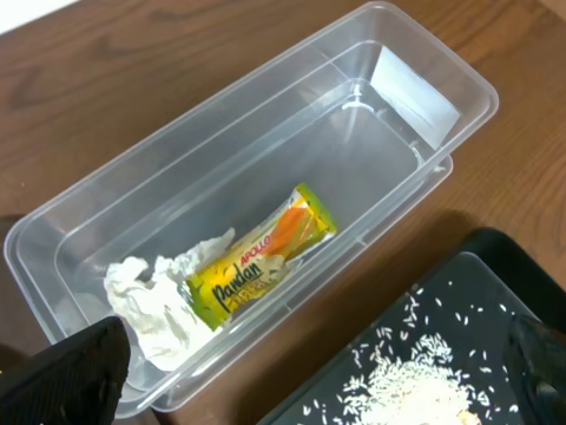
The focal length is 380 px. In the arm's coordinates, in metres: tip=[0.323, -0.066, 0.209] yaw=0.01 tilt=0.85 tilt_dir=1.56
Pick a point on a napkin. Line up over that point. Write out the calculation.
Napkin: at (153, 300)
Spot straight below the gripper: (301, 373)
Offset right in the picture ≈ -0.108 m
Offset up in the picture ≈ 0.047 m
Picture right, in the arm's axes = (cos(yaw), sin(yaw)) = (cos(0.01), sin(0.01)) = (1.000, 0.010)
Picture up, in the arm's axes = (-sin(yaw), cos(yaw)) = (-0.010, 1.000)
Move = offset right · picture right + offset up · picture up = -0.108 · (1.000, 0.010) + 0.047 · (-0.010, 1.000) = (-0.108, 0.046) m
New position = tip + move = (0.323, -0.066) + (-0.108, 0.046) = (0.215, -0.020) m
Length of the move = √((-0.108)² + 0.046²) = 0.117 m
Lined up to begin with (within 0.02 m)? 0.117 ≥ 0.02, so no
